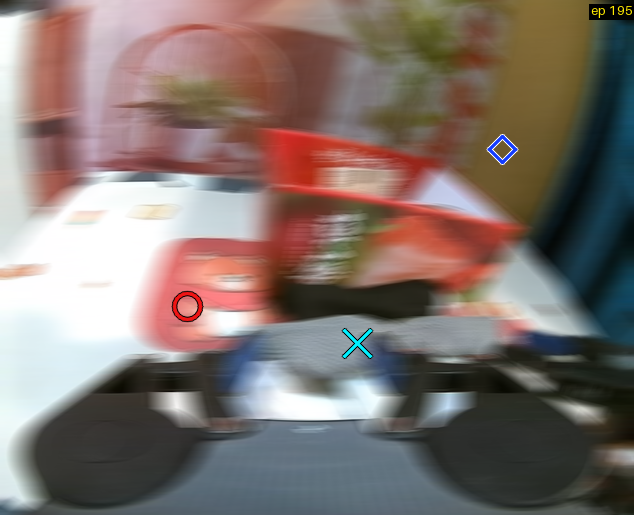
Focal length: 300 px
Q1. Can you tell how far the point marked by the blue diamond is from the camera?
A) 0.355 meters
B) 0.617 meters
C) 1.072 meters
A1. B

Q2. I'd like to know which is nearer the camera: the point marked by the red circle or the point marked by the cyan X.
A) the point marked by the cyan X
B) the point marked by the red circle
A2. A

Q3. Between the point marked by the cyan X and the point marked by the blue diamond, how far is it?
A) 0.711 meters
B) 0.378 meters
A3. A

